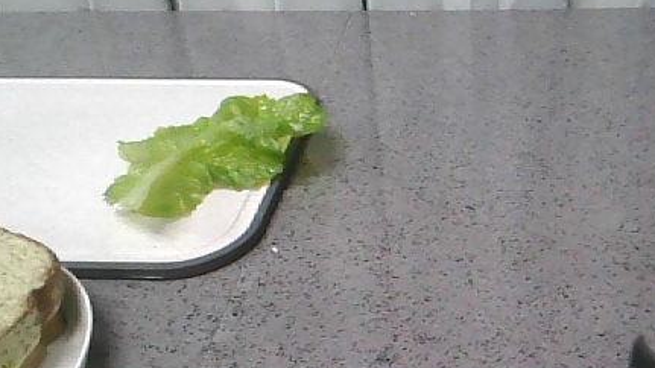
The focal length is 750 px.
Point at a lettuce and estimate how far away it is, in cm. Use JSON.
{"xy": [234, 148], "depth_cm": 47.6}
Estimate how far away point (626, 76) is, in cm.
60.7
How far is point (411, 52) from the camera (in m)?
0.662
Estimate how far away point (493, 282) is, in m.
0.393
